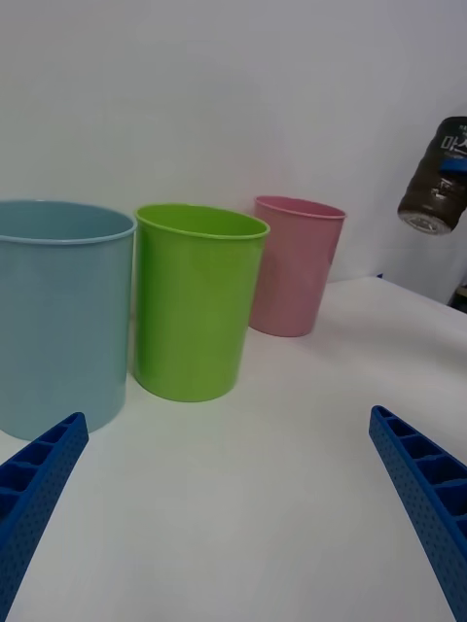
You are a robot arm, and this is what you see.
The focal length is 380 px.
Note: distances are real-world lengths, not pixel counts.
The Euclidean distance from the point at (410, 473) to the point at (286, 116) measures 653 millimeters.
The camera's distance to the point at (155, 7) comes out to 450 millimeters.
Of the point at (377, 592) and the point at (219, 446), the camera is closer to the point at (377, 592).
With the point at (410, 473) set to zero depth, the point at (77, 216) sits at 309 millimeters.
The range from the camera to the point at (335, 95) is 685 millimeters.
